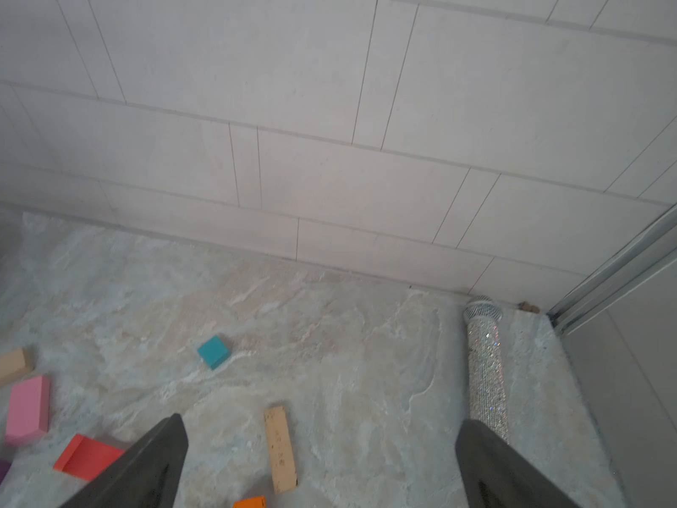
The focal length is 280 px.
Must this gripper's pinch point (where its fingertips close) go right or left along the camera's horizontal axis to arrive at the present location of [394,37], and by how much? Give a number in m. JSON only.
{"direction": "right", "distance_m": 0.060}

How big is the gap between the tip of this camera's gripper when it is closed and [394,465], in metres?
0.283

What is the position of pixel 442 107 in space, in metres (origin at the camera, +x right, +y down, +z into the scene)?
(0.117, -0.154, 0.336)

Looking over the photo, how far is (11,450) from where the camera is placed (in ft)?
0.879

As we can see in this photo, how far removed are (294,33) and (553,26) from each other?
247 millimetres

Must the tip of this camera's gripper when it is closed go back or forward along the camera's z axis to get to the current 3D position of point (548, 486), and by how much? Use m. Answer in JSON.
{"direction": "back", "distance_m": 0.026}

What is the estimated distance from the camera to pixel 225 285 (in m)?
0.435

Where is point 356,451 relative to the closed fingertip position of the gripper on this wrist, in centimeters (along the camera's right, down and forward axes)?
(2.4, 15.4, 22.3)

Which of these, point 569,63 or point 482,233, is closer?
point 569,63

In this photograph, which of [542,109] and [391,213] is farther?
[391,213]

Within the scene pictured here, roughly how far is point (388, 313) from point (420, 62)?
0.998ft

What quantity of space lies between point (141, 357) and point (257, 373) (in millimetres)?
152

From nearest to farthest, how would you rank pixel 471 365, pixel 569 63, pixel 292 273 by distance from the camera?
pixel 569 63 < pixel 471 365 < pixel 292 273

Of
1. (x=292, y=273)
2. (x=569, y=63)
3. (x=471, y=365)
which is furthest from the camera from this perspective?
(x=292, y=273)

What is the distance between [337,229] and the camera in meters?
0.456

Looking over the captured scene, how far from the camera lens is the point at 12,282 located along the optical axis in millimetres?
388

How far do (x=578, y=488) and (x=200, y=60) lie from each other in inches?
24.37

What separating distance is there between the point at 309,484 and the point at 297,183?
344 mm

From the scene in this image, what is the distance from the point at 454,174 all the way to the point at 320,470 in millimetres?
368

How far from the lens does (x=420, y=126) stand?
1.150 ft

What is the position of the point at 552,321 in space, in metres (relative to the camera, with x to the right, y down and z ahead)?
(0.365, 0.110, 0.508)

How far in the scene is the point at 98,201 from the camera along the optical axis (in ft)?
1.516

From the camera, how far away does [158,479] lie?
0.233ft

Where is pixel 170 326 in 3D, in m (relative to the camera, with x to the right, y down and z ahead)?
(-0.235, 0.094, 0.381)

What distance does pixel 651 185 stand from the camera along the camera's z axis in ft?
1.211

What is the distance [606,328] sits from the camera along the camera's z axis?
43.5 centimetres

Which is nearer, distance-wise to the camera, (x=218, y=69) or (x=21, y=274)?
(x=218, y=69)
